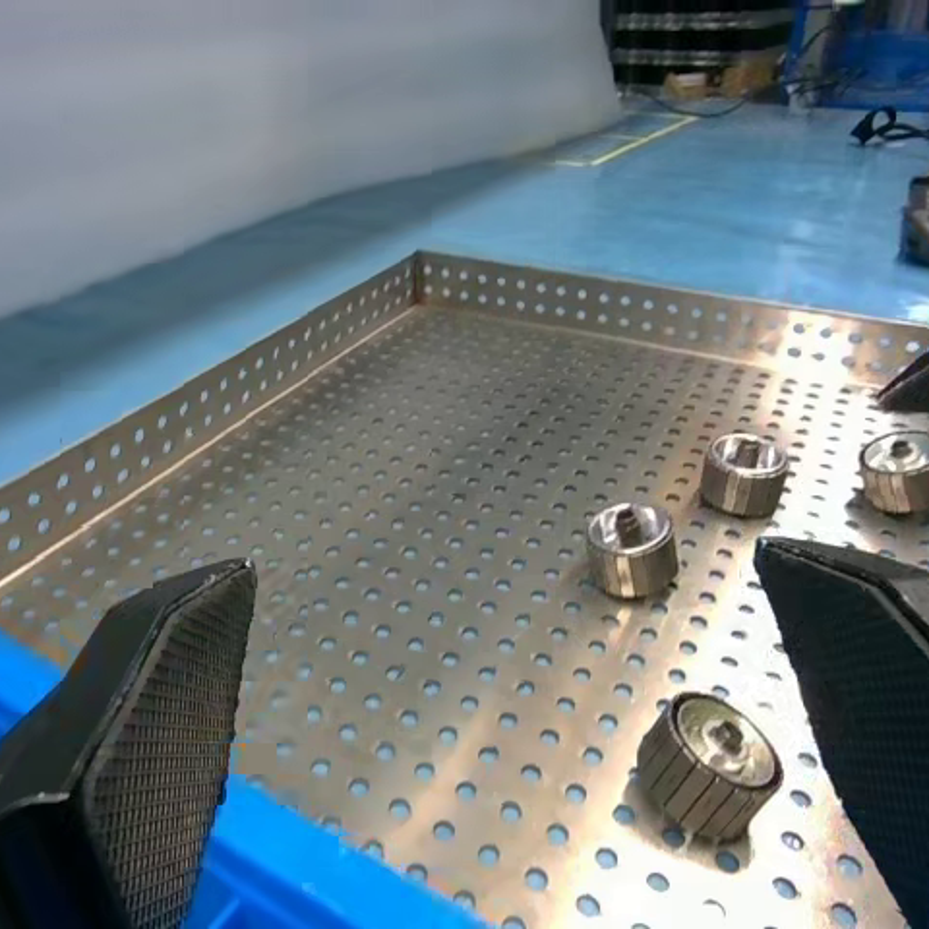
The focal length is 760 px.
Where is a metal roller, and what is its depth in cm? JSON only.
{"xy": [709, 765], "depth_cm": 21.5}
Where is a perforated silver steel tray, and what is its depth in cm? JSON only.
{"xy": [407, 453], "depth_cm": 40.7}
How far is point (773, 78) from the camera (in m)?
1.30
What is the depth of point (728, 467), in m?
0.34
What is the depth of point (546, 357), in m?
0.50
